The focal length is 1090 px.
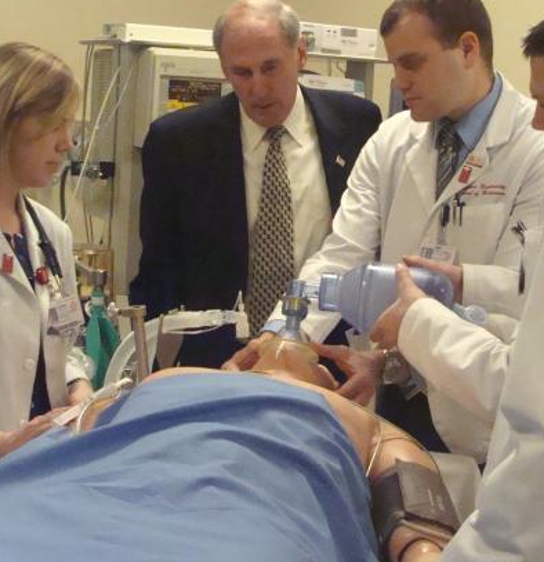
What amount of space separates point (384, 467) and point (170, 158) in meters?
1.33

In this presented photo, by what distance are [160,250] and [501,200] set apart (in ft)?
3.33

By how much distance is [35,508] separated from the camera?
4.55 ft

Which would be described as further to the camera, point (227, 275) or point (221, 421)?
point (227, 275)

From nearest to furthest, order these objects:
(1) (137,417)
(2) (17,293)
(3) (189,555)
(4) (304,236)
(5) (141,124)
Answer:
(3) (189,555)
(1) (137,417)
(2) (17,293)
(4) (304,236)
(5) (141,124)

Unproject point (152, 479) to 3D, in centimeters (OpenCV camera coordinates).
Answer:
(-16, 27, 146)

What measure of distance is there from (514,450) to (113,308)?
4.85 ft

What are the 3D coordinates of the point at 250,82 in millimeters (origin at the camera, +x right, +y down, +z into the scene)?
(-54, -509, 2805)

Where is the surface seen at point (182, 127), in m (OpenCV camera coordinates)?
(-0.24, -0.42, 2.97)

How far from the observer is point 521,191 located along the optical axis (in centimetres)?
243

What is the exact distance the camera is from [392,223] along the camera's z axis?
2.54 metres

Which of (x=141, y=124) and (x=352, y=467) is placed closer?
(x=352, y=467)

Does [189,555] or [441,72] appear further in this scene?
[441,72]

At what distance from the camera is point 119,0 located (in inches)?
194

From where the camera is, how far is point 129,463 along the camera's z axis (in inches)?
60.4

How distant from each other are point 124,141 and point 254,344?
5.55 feet

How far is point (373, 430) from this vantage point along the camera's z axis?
2034 mm

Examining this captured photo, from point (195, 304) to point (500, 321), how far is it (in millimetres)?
1106

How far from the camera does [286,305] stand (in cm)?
236

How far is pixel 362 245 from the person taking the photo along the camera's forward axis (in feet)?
8.59

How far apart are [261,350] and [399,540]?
0.68m

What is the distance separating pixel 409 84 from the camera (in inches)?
95.5

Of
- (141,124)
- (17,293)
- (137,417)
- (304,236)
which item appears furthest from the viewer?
(141,124)
